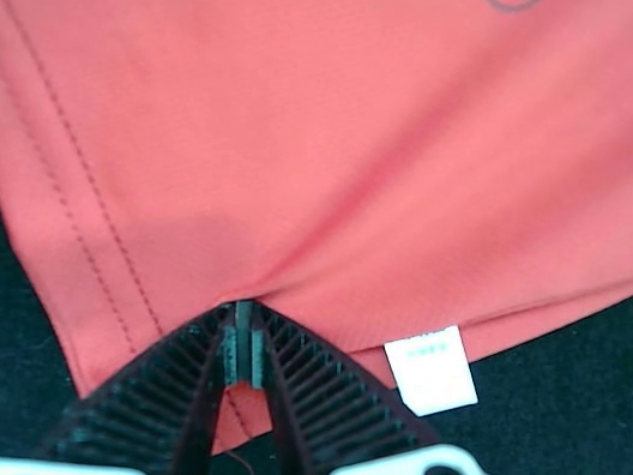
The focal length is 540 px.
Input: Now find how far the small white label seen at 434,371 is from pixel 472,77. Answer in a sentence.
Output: The vector from pixel 472,77 to the small white label seen at 434,371 has a length of 0.075 m.
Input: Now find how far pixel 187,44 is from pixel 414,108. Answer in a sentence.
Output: The vector from pixel 414,108 to pixel 187,44 has a length of 0.054 m.
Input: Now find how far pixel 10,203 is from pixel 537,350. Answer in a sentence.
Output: The vector from pixel 537,350 to pixel 10,203 has a length of 0.136 m.
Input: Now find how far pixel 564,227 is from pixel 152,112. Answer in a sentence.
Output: The vector from pixel 152,112 to pixel 564,227 has a length of 0.107 m.
